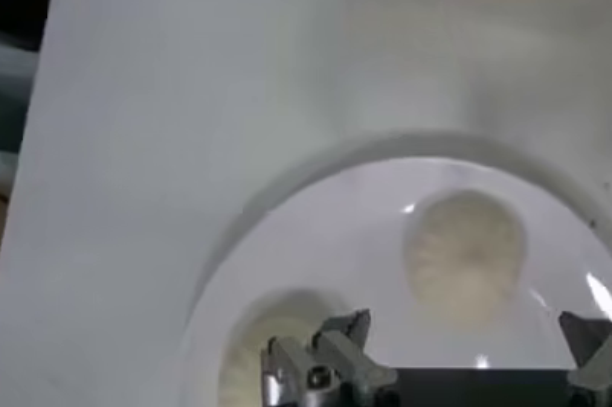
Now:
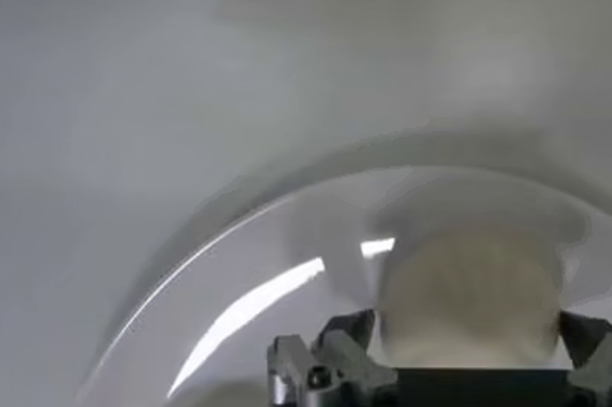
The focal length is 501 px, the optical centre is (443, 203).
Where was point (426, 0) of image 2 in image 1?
[448, 39]
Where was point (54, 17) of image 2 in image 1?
[184, 25]
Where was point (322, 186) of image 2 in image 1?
[371, 163]
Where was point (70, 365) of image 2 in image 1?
[183, 270]
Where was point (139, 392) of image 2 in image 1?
[236, 290]
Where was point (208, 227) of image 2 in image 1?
[284, 184]
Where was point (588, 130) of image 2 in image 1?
[553, 141]
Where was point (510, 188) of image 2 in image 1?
[496, 176]
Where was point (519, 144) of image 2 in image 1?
[504, 146]
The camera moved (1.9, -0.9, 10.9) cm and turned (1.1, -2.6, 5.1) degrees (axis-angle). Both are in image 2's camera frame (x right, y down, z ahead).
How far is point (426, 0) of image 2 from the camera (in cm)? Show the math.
Match in image 1: (448, 39)
Lens distortion: small
Without the rotation = (448, 39) rotated by (-1.1, 2.6, -5.1) degrees = (457, 49)
Shift in y = 49 - 0 = 49 px
Pixels from centre = 49 - 203 = -154 px
Depth = (focal length * move down - pixels from centre * move ahead) / shift = (501 * (-0.9) - (-154) * 10.9) / 49 = (-450.9 - (-1678.6)) / 49 = 1227.7 / 49 = 25.1 cm
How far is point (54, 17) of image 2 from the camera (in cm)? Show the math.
Match in image 1: (184, 25)
Lens distortion: small
Without the rotation = (184, 25) rotated by (-1.1, 2.6, -5.1) degrees = (200, 62)
Shift in x = 200 - 54 = 146 px
Pixels from centre = 200 - 443 = -243 px
Depth = (focal length * move right - pixels from centre * move ahead) / shift = (501 * 1.9 - (-243) * 10.9) / 146 = (951.9 - (-2648.7)) / 146 = 3600.6 / 146 = 24.7 cm
